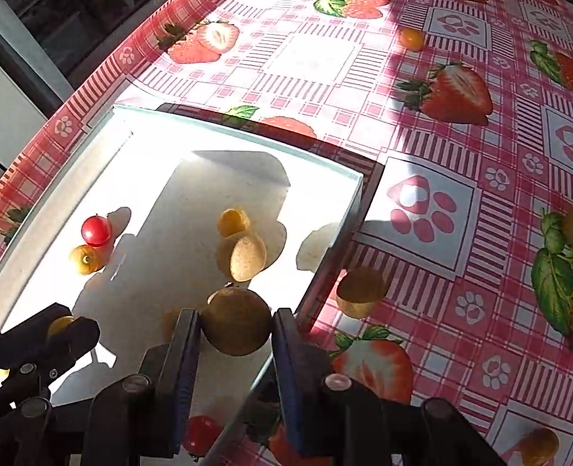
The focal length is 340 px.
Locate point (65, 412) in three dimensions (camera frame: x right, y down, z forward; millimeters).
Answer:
(-50, 43, 59)

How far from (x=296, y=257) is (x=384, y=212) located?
0.200 feet

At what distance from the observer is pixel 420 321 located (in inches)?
6.68

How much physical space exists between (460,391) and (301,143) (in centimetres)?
18.8

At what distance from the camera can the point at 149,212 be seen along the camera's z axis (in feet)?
0.73

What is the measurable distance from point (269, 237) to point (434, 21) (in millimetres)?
299

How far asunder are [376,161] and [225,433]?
18.3 cm

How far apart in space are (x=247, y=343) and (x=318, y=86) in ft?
0.72

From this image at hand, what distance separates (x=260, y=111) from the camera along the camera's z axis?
25.5cm

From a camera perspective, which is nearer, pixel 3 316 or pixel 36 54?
pixel 3 316

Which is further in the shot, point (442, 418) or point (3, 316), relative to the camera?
point (3, 316)

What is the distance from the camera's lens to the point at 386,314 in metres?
0.17

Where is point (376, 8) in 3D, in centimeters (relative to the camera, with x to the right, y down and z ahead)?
(11.0, -24.6, 30.9)

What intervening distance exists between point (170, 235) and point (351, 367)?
13.8 cm

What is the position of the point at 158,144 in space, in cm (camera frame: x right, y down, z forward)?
(-10.1, -7.2, 25.1)

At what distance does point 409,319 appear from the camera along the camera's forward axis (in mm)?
171

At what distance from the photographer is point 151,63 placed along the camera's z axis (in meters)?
0.29

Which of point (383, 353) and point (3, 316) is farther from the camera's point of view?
point (3, 316)

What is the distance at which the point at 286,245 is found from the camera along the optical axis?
198mm

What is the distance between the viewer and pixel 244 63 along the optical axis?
11.35 inches

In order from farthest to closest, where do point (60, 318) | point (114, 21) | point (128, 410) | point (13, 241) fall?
1. point (114, 21)
2. point (13, 241)
3. point (60, 318)
4. point (128, 410)

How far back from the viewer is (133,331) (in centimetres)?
18.5

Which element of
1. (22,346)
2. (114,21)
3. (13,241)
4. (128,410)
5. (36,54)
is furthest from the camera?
(114,21)
